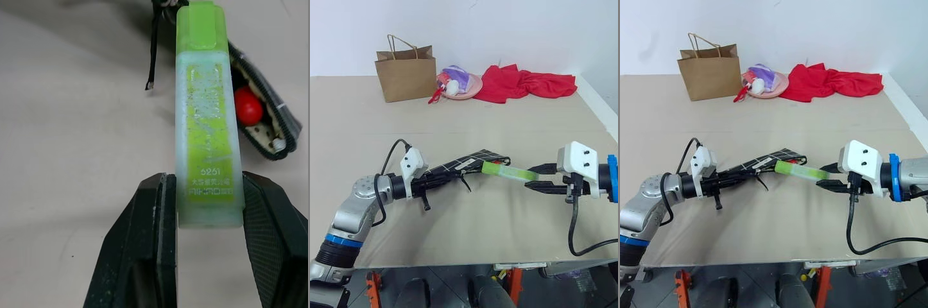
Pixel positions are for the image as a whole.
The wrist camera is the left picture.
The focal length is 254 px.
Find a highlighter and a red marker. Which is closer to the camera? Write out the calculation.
Highlighter: pixel (209, 122), depth: about 9.9 cm
Red marker: pixel (248, 106), depth: about 18.4 cm
Comparison: 9.9 < 18.4
Answer: highlighter
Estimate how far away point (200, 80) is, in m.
0.107
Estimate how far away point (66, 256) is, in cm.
16.2
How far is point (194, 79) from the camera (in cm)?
10.8
